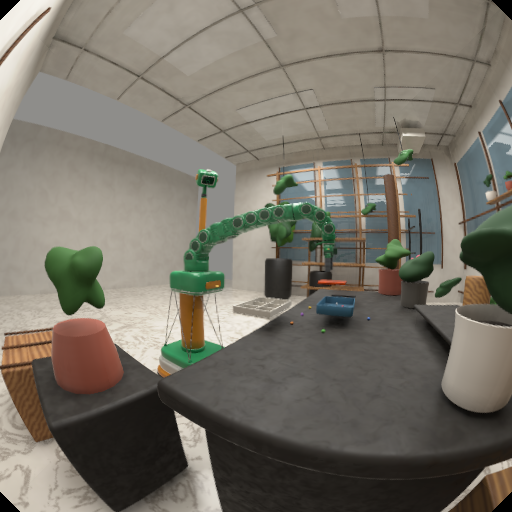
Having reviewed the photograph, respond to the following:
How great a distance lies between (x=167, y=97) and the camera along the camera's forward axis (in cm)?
292.4

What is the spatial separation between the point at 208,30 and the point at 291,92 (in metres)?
1.885

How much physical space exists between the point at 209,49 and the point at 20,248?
208.89 inches

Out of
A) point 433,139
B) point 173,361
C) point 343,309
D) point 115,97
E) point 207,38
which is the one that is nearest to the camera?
point 343,309

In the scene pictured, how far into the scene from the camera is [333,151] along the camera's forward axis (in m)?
4.807

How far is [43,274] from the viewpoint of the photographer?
9.886ft

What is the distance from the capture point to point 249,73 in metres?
2.499

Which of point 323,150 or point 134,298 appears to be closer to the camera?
point 134,298

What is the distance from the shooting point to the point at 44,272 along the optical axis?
3.039 m

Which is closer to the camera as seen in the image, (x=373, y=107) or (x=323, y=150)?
(x=373, y=107)

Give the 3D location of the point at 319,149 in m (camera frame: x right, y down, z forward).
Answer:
(1.716, -2.878, 4.989)

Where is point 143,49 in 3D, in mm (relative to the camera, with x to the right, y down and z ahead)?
(-1638, -3006, 1650)

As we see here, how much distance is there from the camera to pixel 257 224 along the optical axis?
116.9 cm

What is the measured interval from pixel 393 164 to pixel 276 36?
11.759 ft

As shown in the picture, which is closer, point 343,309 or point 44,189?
point 343,309

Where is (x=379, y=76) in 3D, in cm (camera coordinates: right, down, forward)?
(200.8, -291.8, 208.3)

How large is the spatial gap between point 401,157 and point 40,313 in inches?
262.46

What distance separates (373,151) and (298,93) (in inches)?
103.50

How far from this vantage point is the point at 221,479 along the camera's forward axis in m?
0.320

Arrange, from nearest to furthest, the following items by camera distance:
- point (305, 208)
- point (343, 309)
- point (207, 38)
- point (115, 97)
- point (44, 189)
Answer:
1. point (343, 309)
2. point (305, 208)
3. point (207, 38)
4. point (115, 97)
5. point (44, 189)

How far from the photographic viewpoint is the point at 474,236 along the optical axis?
0.165 metres

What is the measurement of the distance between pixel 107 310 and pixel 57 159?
3.965 m

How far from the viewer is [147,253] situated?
19.113 feet
